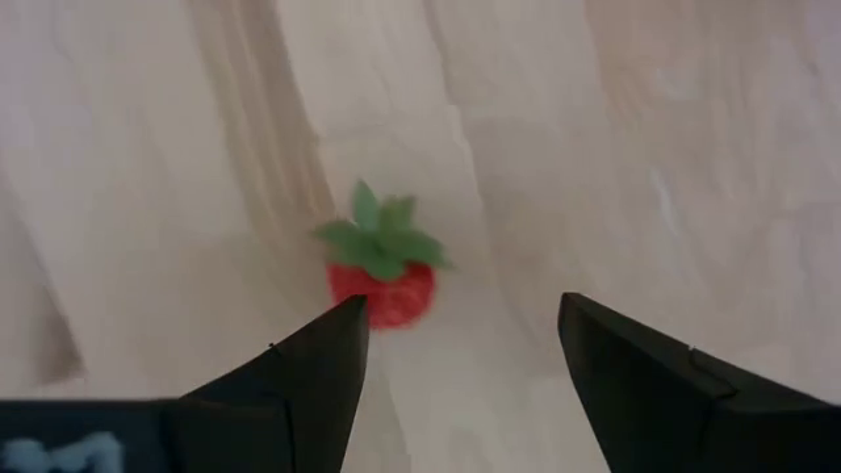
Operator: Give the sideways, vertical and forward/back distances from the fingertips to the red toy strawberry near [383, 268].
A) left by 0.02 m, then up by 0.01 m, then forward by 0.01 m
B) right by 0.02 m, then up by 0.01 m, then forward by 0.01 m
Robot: A) left by 0.02 m, then up by 0.01 m, then forward by 0.01 m
